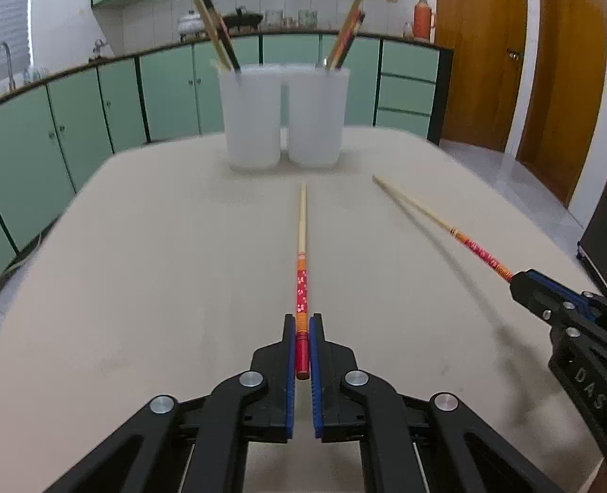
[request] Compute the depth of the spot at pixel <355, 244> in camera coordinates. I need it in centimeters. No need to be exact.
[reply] The camera is 23 cm from the spot at pixel <355, 244>.
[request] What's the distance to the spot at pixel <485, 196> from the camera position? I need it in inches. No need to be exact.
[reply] About 12 in.
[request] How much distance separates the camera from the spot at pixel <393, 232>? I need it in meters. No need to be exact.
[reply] Roughly 0.25 m.
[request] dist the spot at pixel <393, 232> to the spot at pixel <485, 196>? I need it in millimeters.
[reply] Just about 173 mm.
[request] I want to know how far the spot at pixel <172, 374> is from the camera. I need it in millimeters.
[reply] The camera is 140 mm from the spot at pixel <172, 374>.
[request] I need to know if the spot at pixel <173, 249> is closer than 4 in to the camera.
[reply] No
